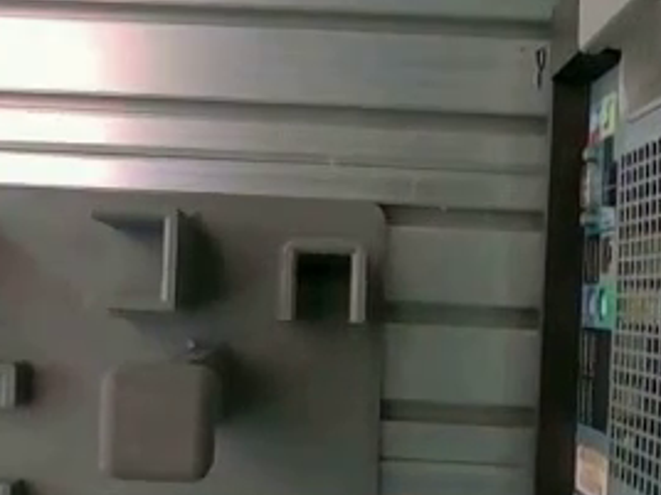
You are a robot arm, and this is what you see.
estimated 3D distance, the grey parts holder seen at (x=112, y=464) to the spot at (x=501, y=449):
197 millimetres
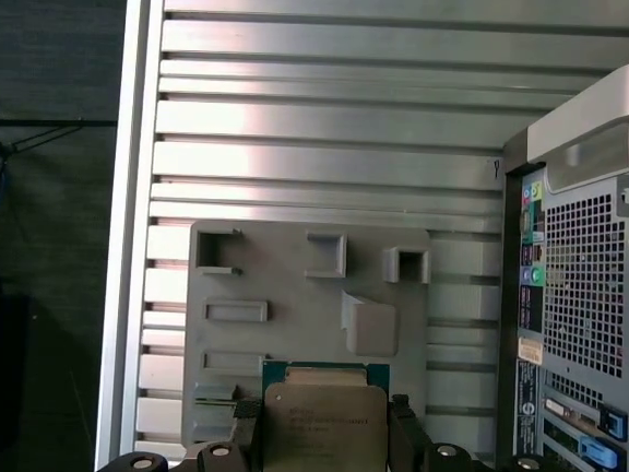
estimated 3D distance, the cpu seen at (x=323, y=438) to the fixture seen at (x=300, y=308):
243 millimetres
